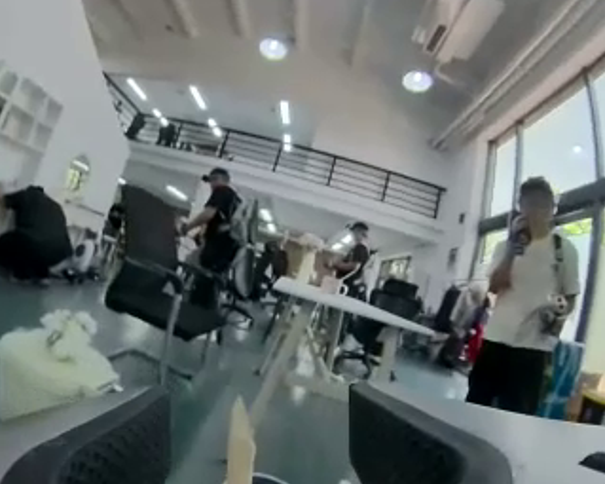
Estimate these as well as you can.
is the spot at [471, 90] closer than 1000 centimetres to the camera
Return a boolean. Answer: True
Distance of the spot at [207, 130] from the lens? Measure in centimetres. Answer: I'd say 663.3 centimetres.
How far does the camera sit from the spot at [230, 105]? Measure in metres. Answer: Estimated at 6.694 metres.
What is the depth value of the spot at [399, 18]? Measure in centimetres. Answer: The camera is 450.8 centimetres from the spot at [399, 18].
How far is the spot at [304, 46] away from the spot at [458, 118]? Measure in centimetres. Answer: approx 371.6 centimetres
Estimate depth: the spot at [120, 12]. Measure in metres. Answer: It's roughly 4.844 metres from the lens.
